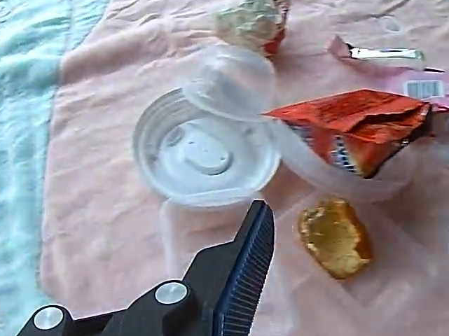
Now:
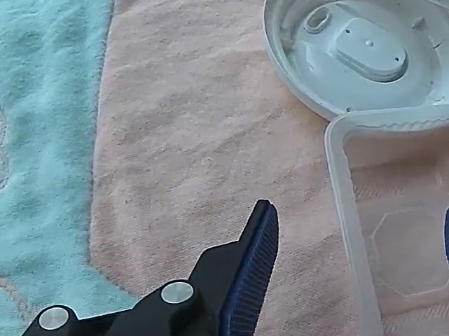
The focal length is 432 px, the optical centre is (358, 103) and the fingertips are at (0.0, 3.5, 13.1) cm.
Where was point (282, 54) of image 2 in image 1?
[145, 163]
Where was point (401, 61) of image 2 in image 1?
[225, 160]
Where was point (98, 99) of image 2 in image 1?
[43, 193]
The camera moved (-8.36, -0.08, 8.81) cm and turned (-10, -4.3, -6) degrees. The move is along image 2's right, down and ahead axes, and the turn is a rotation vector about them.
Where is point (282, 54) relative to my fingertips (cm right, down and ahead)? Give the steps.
In image 1: (145, 163)
Lens distortion: too large to triangulate
Estimated depth ≈ 16.4 cm
Right of the camera = (x − centre x) × depth / focal length = (282 − 358) × 16.4 / 432 = -2.9 cm
Down from the camera = (y − centre y) × depth / focal length = (54 − 103) × 16.4 / 432 = -1.9 cm
From the fingertips = (right, down, depth) − fingertips = (-2.9, -1.9, 16.4) − (0.0, 3.5, 13.1) = (-2.9, -5.4, 3.3) cm
Would closing now pinch that exact spot? no
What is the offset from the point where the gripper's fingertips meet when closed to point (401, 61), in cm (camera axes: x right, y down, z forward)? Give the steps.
In image 1: (225, 160)
Lens distortion: small
With the camera's turn undone = (225, 160) rotated by (10, 4.3, 6) degrees = (259, 72)
Shift in x = 259 − 401 = -142 px
Pixels from centre = 259 − 358 = -99 px
Depth = (focal length × move right − pixels from centre × move ahead) / shift = (432 × (-8.36) − (-99) × 8.81) / (-142) = (-3611.52 − (-872.19)) / (-142) = -2739.33 / (-142) = 19.3 cm
Right of the camera = (x − centre x) × depth / focal length = (401 − 358) × 19.3 / 432 = 1.9 cm
Down from the camera = (y − centre y) × depth / focal length = (61 − 103) × 19.3 / 432 = -1.9 cm
From the fingertips = (right, down, depth) − fingertips = (1.9, -1.9, 19.3) − (0.0, 3.5, 13.1) = (1.9, -5.4, 6.2) cm
Would closing now pinch that exact spot? no
